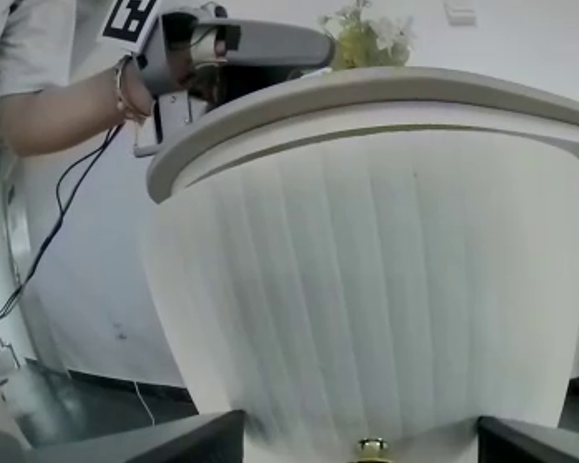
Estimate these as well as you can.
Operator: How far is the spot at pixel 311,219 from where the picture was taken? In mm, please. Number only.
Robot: 69
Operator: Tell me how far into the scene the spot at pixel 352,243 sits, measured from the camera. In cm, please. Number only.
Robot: 6.5
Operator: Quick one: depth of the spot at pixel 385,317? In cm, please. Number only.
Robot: 6.2
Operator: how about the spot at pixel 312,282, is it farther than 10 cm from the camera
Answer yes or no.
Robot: No.
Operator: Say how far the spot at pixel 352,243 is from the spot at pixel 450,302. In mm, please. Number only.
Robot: 32
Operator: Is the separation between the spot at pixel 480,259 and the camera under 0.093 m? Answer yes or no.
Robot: Yes.
